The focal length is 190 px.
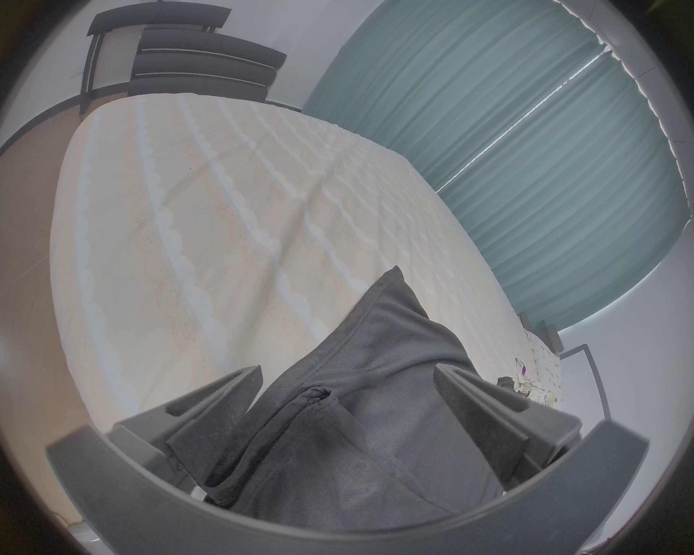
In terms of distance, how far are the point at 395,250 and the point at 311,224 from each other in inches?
6.27

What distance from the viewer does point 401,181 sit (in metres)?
0.623

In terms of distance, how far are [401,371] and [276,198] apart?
243 mm

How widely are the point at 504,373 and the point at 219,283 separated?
0.672 meters

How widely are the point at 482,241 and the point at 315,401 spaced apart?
161.4cm

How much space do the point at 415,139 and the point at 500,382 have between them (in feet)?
5.329

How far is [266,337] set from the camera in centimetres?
13.3

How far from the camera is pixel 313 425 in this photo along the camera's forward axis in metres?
0.111

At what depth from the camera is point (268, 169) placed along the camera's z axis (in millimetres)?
230

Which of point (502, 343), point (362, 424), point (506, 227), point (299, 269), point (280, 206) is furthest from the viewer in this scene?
point (506, 227)

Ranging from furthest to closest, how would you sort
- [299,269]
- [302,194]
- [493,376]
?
[493,376] → [302,194] → [299,269]

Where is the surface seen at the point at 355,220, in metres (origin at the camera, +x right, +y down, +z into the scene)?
(0.016, -0.089, 0.287)

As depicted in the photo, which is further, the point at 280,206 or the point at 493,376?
the point at 493,376

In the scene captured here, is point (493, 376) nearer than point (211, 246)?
No

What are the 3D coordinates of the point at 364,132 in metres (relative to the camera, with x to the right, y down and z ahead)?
(0.170, -1.282, 1.409)

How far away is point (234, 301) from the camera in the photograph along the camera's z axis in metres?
0.130

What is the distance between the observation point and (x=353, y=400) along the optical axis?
13.7 cm

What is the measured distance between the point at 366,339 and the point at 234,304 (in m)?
0.121

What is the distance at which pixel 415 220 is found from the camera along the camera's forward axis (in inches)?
18.43

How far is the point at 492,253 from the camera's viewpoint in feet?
4.070

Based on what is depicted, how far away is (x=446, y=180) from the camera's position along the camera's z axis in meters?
1.247

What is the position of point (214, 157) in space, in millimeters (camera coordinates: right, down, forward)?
(-164, -151, 181)

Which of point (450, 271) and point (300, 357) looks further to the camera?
point (450, 271)
